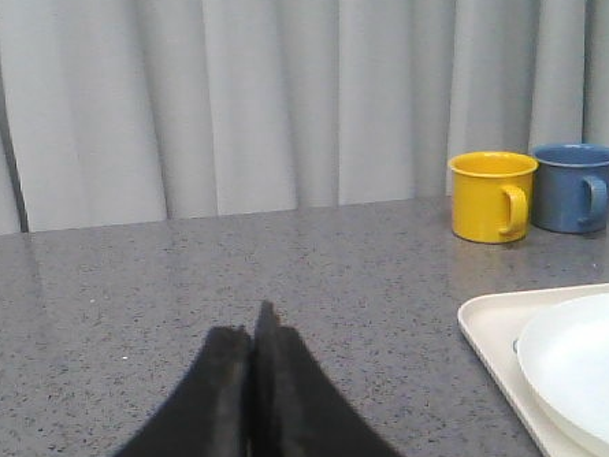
The distance from the camera to pixel (548, 49) is 733 millimeters.
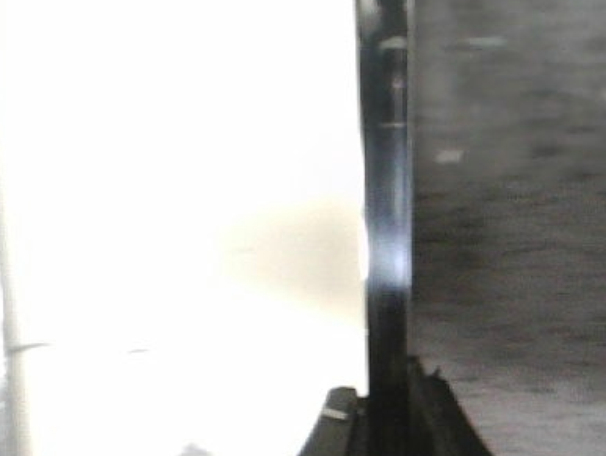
The distance from the camera to pixel (215, 24) is 157 millimeters.
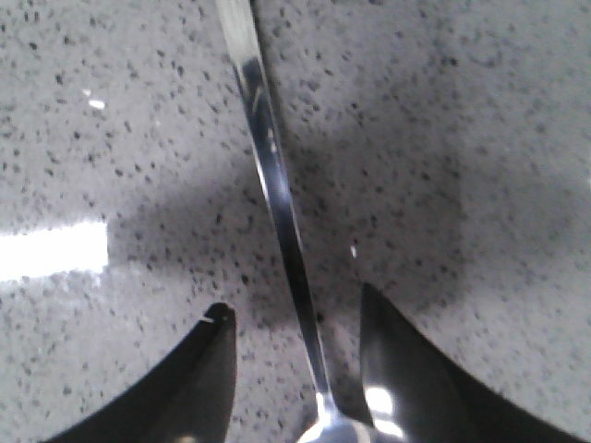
The distance from the camera to pixel (29, 351) is 140 millimeters.
